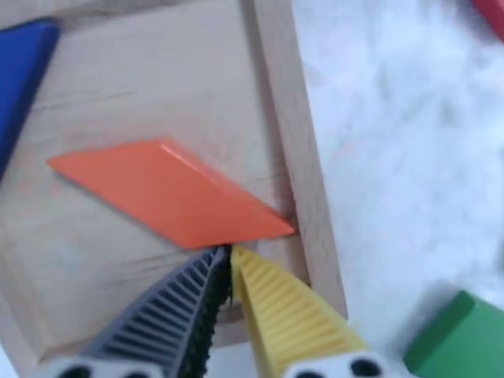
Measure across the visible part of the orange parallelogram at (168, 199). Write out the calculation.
Actual span ≈ 2.6 cm
Edges: (151, 228), (195, 156)
Span in pixels = √((195 - 151)² + (228 - 156)²) = 84 px
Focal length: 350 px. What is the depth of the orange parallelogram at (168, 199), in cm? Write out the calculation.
Distance = focal length · actual span / span in pixels = 350 · 2.6 / 84 = 10.8 cm
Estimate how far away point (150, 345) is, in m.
0.080
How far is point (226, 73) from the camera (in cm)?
10.3
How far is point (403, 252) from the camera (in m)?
0.121
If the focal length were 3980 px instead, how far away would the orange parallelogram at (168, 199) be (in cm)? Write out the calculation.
Distance = focal length · actual span / span in pixels = 3980 · 2.6 / 84 = 123.2 cm
